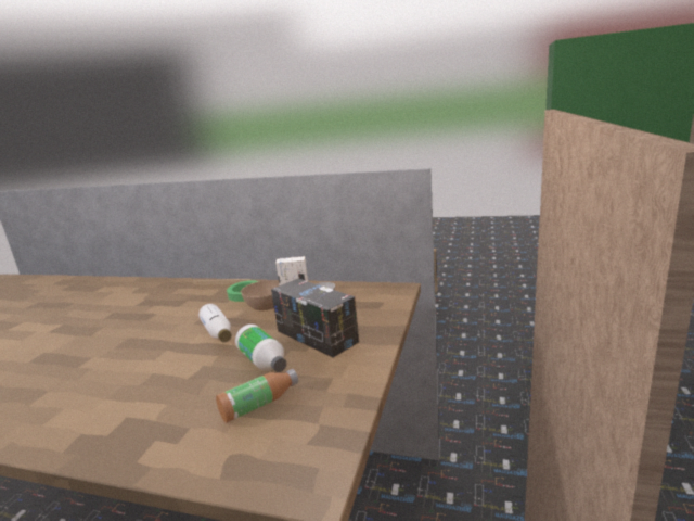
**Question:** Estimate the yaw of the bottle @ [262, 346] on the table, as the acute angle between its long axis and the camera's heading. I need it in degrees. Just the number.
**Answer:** 34

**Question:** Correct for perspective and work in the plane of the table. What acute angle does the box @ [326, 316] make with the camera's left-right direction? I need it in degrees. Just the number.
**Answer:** 46

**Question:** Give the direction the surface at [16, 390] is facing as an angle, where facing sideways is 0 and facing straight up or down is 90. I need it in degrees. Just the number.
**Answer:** 90

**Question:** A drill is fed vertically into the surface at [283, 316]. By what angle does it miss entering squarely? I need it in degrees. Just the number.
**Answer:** 90

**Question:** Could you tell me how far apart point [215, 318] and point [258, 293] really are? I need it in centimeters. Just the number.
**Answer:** 22.7

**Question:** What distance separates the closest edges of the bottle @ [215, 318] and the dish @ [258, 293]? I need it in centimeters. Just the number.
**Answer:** 7.1

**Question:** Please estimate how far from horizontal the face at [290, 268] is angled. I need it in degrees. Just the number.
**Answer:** 90

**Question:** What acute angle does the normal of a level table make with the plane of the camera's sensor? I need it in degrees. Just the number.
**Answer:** 19

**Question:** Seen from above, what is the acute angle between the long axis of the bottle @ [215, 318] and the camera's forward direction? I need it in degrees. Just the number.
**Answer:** 28

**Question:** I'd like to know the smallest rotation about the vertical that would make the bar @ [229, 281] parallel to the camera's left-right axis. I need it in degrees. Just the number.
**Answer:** 9

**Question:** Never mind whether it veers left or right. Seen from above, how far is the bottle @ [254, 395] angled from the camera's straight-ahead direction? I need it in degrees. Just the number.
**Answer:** 57

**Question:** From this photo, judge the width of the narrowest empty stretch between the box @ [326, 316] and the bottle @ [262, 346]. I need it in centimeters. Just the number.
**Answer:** 6.0

